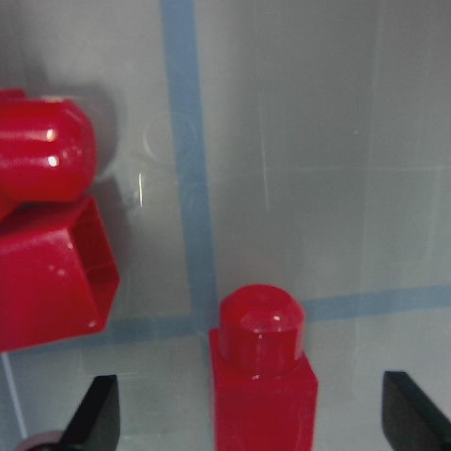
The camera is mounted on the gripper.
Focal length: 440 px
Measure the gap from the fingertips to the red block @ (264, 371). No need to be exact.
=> Approx. 3 cm.
